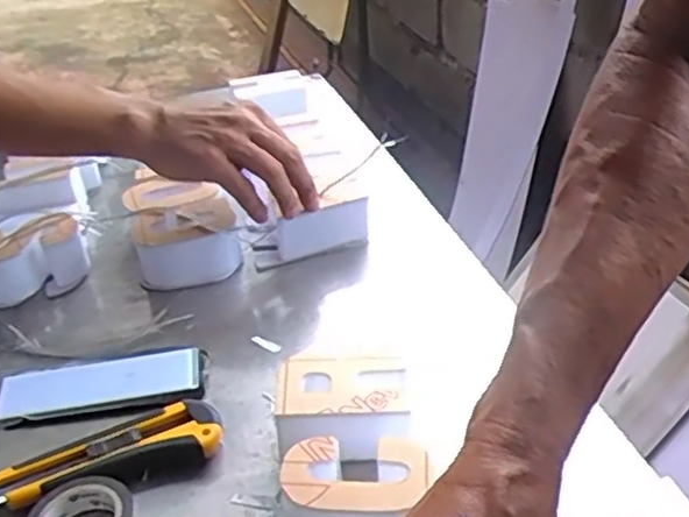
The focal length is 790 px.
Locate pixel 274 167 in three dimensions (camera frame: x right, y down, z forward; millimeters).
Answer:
(-57, -74, 631)

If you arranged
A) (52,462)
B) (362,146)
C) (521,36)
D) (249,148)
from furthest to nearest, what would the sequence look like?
(521,36), (362,146), (249,148), (52,462)

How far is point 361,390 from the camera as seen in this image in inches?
18.89

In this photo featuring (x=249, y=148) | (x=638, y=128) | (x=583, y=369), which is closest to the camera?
(x=583, y=369)

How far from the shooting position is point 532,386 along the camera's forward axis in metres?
0.311

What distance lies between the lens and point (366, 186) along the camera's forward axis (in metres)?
0.677

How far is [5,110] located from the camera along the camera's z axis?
0.560m

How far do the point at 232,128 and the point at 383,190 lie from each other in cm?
14.7

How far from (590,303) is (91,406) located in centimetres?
35.1

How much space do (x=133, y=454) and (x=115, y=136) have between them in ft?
0.833

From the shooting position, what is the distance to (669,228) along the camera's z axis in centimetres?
35.3

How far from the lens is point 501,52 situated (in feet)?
6.369

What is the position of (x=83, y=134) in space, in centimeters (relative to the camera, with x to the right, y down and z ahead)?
(-19.8, -9.4, 59.5)

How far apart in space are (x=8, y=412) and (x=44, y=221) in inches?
7.63

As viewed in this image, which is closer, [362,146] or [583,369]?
[583,369]

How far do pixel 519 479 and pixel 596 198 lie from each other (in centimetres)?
13.6

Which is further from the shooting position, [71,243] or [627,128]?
[71,243]

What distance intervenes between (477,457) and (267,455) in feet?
0.742

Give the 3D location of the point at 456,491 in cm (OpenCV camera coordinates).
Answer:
(4.2, 8.7, 29.2)

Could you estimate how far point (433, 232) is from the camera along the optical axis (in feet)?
2.376

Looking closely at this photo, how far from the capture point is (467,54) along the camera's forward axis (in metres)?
2.231

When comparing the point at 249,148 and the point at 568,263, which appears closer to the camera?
the point at 568,263

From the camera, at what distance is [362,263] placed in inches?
27.53
